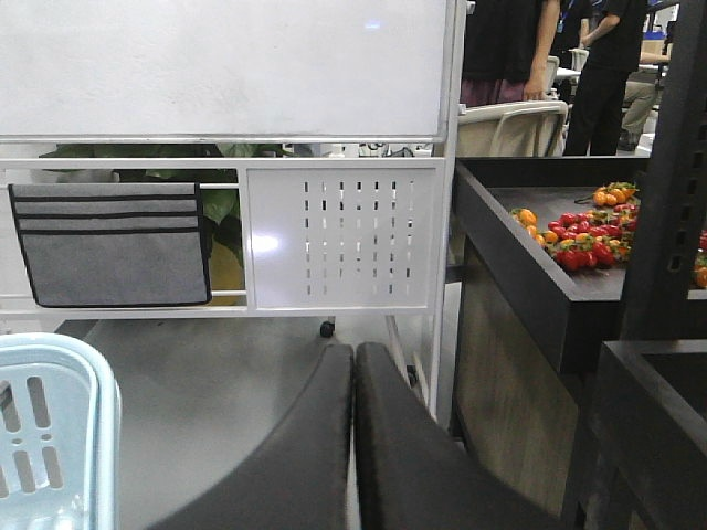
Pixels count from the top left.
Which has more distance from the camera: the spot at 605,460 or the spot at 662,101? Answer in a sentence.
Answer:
Out of the spot at 662,101 and the spot at 605,460, the one further from the camera is the spot at 605,460.
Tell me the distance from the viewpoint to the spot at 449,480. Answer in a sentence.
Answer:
The z-distance from the camera to the spot at 449,480 is 0.069 meters.
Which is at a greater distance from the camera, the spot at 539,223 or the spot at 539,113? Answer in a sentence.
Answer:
Of the spot at 539,223 and the spot at 539,113, the more distant from the viewpoint is the spot at 539,113.
